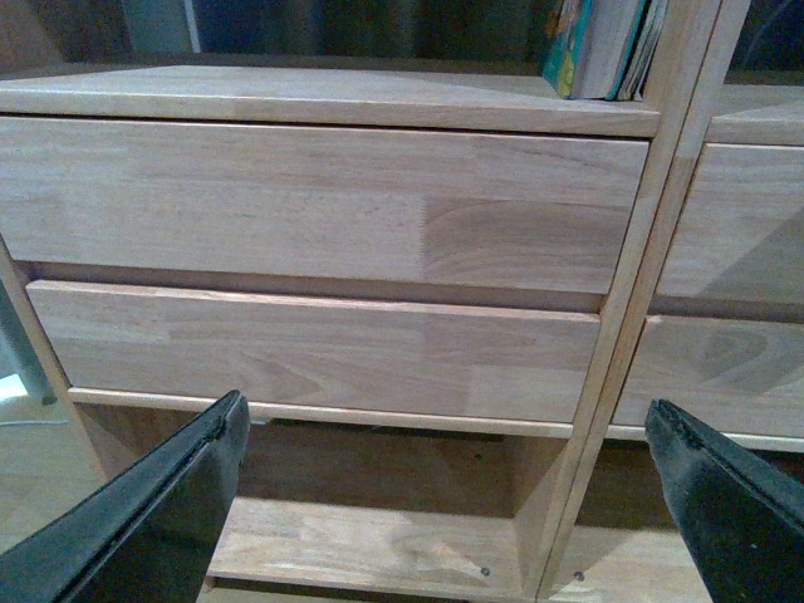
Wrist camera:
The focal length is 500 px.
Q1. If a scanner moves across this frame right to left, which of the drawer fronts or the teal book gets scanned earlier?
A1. the teal book

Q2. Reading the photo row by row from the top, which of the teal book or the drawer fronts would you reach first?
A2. the teal book

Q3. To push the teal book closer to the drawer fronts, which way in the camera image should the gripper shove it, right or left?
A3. left

